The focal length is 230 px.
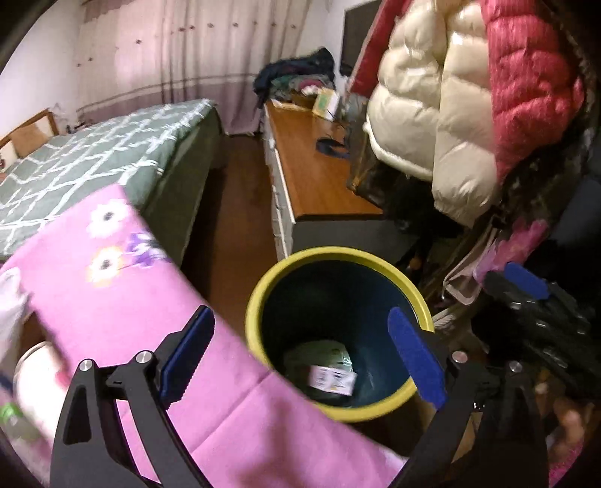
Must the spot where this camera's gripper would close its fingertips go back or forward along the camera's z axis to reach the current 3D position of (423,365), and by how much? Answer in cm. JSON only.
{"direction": "back", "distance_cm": 6.0}

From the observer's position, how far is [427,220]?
1.428ft

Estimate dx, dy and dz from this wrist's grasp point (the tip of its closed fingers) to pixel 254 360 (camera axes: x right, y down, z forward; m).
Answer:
(-0.036, 0.060, 0.043)

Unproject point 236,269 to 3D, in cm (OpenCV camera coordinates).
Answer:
(-33.3, 12.1, 122.5)

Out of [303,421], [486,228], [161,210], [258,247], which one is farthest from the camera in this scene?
[258,247]

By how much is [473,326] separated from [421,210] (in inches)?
11.14

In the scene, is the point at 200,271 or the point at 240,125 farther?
the point at 240,125

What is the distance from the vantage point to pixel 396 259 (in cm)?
78.0

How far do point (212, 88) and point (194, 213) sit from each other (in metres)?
1.971

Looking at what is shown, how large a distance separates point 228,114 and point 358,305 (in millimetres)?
2703

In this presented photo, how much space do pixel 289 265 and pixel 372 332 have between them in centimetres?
19.7

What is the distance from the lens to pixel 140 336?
0.536 feet

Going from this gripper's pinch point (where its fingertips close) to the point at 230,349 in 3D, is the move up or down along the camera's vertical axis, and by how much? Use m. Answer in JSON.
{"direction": "down", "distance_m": 0.051}

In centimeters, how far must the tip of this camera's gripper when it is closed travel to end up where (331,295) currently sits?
25.1

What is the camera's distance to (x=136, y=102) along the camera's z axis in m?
1.867

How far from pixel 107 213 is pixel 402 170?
48.5cm

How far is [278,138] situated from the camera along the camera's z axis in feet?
3.296

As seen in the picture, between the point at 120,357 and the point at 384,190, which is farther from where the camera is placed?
the point at 384,190

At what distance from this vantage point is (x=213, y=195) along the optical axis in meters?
1.676

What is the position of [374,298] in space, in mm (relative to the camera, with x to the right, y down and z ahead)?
(122, 82, 349)

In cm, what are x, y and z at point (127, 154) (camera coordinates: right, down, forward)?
(-78.5, -42.7, 78.7)

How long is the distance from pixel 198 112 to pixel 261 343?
1632 mm

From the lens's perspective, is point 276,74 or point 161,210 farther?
point 276,74

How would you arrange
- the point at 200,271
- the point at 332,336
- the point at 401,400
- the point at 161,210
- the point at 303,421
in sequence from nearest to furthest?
the point at 303,421, the point at 401,400, the point at 332,336, the point at 161,210, the point at 200,271

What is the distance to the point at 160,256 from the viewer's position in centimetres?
22.7

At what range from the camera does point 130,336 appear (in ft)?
0.527

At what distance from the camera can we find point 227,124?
2378 mm
